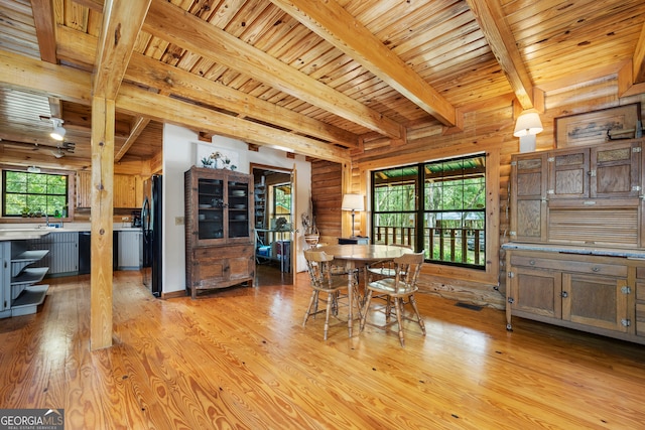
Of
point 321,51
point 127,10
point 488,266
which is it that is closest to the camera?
point 127,10

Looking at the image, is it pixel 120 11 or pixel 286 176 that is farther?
pixel 286 176

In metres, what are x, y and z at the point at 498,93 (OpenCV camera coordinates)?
(2.27, -1.58, 3.49)

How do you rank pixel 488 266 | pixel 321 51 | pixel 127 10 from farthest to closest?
1. pixel 488 266
2. pixel 321 51
3. pixel 127 10

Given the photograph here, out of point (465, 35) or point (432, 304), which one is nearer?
point (465, 35)

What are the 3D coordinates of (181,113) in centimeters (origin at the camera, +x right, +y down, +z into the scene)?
(-167, -121, 321)

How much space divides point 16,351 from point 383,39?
4222 millimetres

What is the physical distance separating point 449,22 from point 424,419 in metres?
2.88

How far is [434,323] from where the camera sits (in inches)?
121

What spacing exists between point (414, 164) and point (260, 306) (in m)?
3.33

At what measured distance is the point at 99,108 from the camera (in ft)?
8.11

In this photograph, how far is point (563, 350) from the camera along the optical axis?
8.04 feet

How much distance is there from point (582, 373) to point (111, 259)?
408cm

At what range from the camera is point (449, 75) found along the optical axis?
302 cm

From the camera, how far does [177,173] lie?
421cm

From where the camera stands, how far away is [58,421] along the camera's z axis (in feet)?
5.15

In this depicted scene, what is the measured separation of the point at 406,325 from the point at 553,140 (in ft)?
9.17

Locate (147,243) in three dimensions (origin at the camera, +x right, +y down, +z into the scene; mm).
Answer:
(-3122, 504, 4816)

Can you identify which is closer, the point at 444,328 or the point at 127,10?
the point at 127,10

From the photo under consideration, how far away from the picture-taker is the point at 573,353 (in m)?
2.40

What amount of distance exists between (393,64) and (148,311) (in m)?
4.00

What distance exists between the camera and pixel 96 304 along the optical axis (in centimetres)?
242

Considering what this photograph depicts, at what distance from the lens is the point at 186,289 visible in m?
4.21
